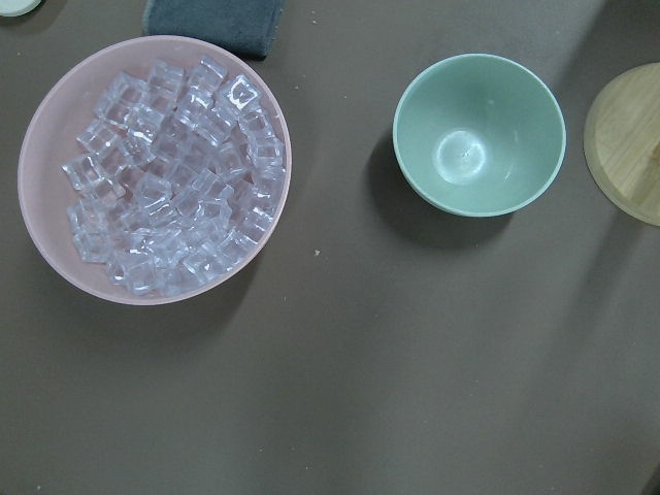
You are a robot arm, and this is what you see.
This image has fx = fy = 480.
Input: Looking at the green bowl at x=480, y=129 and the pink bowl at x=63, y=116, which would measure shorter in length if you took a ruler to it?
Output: the green bowl
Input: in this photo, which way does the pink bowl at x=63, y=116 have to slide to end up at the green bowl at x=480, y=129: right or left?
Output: right
